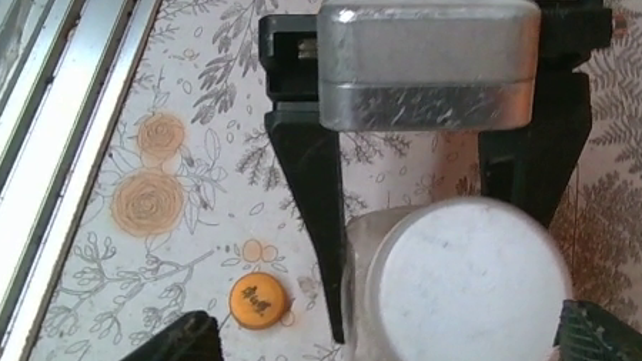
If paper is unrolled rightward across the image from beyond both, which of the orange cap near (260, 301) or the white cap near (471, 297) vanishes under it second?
The white cap
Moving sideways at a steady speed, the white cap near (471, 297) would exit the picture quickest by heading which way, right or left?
Right
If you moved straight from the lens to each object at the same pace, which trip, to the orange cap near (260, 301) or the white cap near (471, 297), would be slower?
The orange cap
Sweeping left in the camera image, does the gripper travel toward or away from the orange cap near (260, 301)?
Toward
